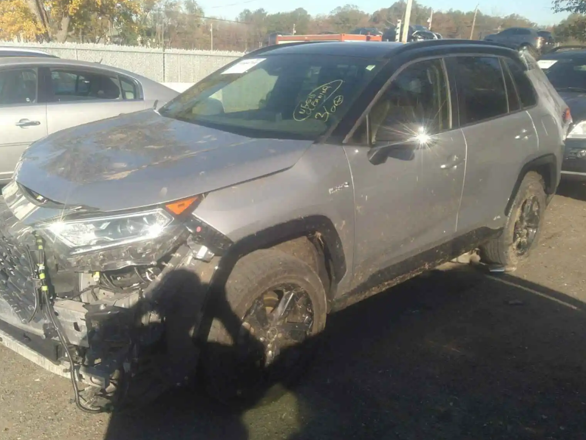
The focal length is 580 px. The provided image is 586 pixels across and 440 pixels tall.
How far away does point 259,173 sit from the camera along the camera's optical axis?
115 inches

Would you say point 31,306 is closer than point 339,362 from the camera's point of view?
Yes

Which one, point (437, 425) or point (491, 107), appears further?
point (491, 107)

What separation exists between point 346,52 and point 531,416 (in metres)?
2.53

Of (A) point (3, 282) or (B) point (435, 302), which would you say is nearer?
(A) point (3, 282)

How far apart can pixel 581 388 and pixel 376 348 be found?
4.05 feet

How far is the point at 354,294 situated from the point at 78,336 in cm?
168

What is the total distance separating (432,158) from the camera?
3.81 m

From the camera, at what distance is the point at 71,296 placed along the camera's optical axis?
8.81 feet

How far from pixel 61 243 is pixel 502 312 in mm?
3314

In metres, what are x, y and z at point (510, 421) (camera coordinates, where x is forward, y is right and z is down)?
(3.15, 1.17, 1.09)

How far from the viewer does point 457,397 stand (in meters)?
3.34

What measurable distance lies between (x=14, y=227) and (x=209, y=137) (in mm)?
1157

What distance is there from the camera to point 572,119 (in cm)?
717

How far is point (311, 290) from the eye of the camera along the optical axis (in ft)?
10.3

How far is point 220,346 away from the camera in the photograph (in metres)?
2.78

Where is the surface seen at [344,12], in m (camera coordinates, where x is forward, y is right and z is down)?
(60.09, 5.28, -21.36)

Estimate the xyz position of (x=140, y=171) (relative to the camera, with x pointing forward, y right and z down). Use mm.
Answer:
(2816, -747, -237)

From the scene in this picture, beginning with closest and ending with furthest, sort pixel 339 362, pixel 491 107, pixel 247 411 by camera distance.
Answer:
pixel 247 411 < pixel 339 362 < pixel 491 107

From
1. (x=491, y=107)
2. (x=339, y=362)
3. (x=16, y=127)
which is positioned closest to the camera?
(x=339, y=362)

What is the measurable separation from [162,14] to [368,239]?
43.5m

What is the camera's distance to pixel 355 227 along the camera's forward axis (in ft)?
11.0

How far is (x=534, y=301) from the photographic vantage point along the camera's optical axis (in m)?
4.73
